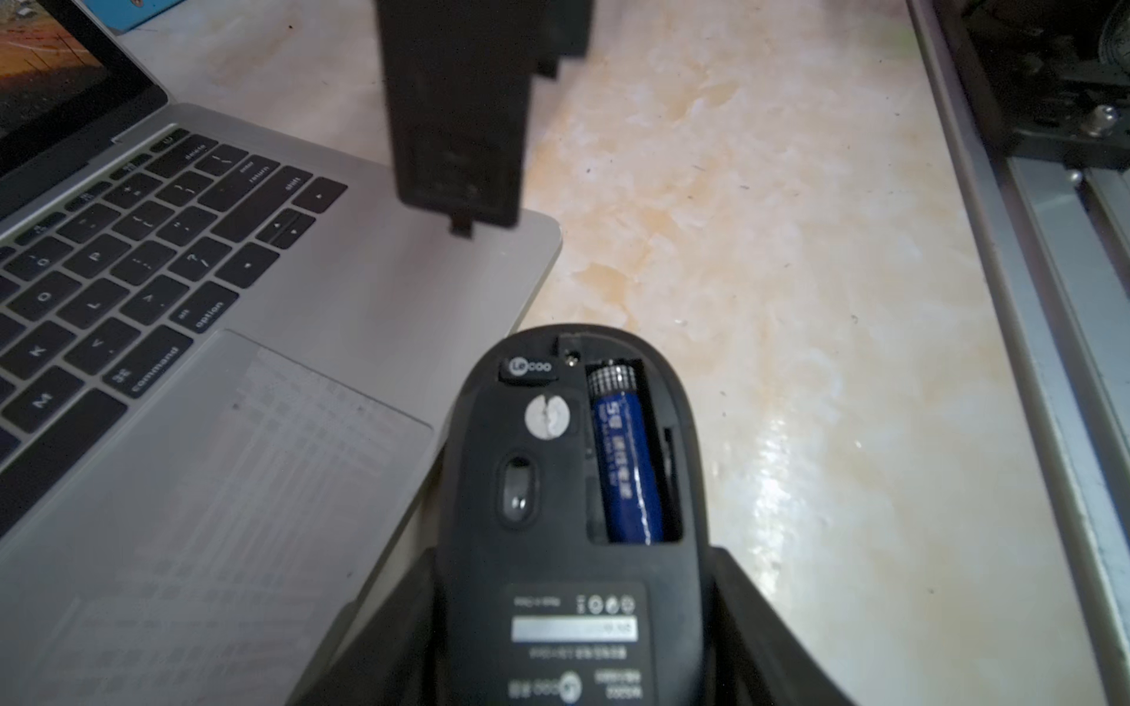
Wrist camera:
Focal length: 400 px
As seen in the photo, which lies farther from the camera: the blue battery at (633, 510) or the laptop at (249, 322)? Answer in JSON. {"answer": "laptop"}
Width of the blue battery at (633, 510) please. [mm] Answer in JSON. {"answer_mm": 11}
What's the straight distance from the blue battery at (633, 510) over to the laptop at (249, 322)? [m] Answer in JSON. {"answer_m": 0.137}
